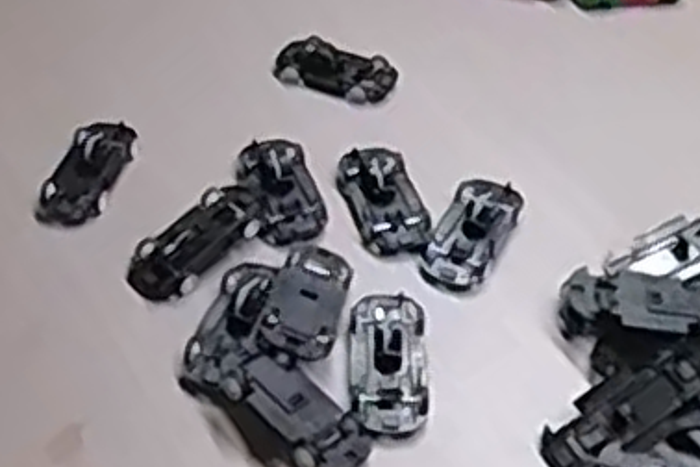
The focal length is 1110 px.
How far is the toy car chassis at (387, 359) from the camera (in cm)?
44.6
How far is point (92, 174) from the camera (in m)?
0.521
